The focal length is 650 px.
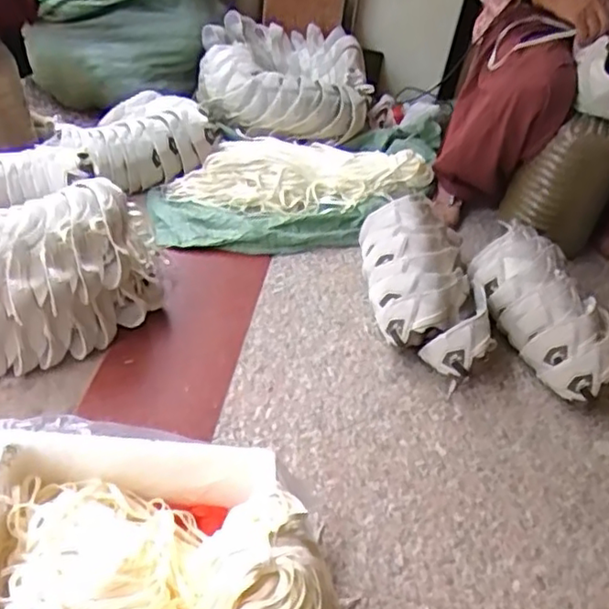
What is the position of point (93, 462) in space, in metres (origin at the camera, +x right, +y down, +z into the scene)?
(-0.263, 0.198, 0.813)

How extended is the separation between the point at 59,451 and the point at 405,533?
0.48 meters

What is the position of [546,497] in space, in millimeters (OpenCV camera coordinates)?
(370, 296, 995)

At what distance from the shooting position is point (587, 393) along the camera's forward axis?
1.06m

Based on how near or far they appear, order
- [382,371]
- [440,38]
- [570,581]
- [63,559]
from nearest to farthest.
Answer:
[63,559] → [570,581] → [382,371] → [440,38]

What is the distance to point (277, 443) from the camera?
101.9cm

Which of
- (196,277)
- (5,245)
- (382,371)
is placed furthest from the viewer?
(196,277)

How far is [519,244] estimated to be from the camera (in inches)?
48.16

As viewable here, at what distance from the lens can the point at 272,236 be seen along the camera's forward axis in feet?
4.42

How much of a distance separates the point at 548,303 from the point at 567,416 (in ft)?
0.64

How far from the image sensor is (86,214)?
1.02m

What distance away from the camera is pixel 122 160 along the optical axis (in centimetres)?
147.7

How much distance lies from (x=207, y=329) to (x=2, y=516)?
519mm

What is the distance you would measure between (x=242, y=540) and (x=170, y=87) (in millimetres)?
1359

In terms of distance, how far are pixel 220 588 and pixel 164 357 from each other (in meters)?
0.50

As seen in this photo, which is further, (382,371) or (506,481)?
(382,371)

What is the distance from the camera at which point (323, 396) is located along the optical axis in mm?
1088

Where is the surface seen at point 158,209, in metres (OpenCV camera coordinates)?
(-0.330, -0.216, 1.470)

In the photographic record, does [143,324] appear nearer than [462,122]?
Yes

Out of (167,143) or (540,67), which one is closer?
(540,67)

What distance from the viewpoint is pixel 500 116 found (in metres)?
1.23

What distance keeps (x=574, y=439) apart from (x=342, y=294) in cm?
47.9

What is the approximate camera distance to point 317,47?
61.63 inches
